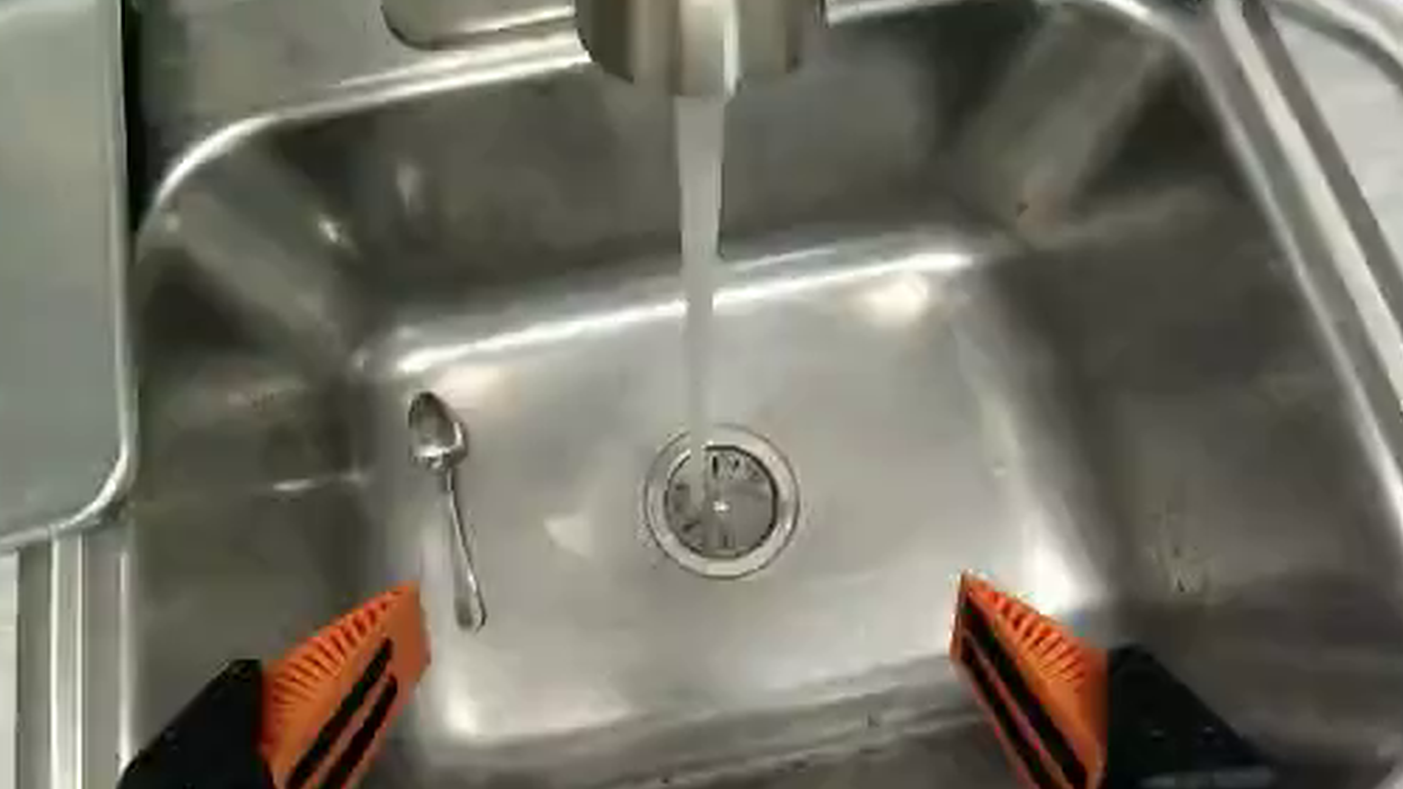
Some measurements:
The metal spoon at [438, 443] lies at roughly 490 millimetres from the camera.
